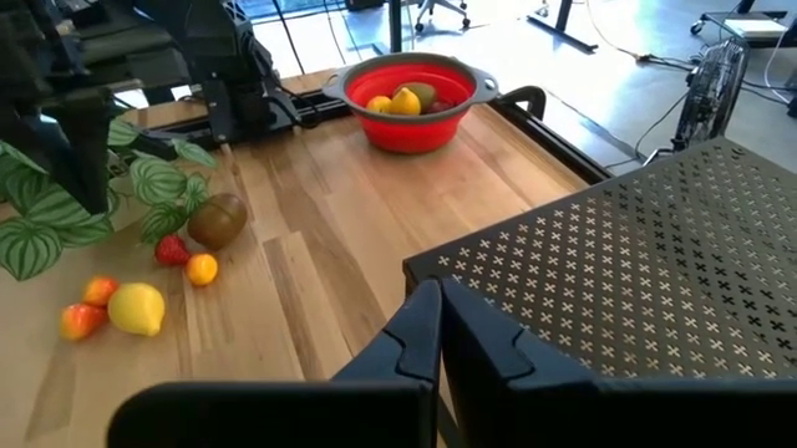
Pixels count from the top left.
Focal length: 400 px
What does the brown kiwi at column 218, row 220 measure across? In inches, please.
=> 2.7 inches
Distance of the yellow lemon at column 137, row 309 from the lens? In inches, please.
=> 14.5 inches
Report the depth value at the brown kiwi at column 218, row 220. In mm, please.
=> 449 millimeters
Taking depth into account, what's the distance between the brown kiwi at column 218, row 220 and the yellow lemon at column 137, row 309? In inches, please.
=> 4.8 inches
